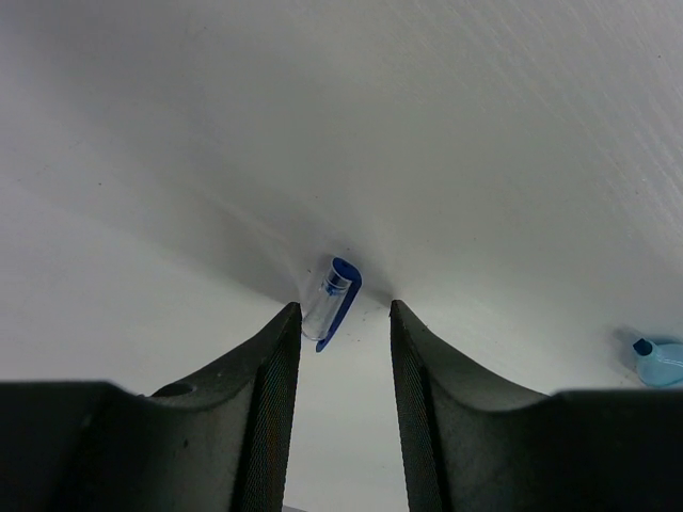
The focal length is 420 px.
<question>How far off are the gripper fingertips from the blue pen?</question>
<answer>The blue pen lies roughly 1.3 cm from the fingertips.</answer>
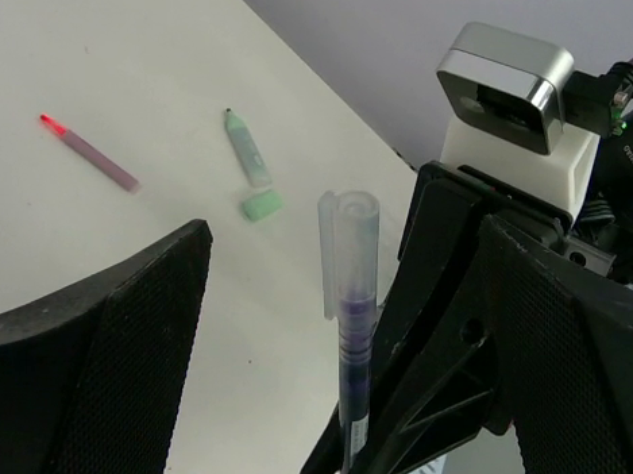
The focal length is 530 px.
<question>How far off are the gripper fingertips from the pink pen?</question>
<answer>The pink pen lies roughly 38.7 cm from the fingertips.</answer>
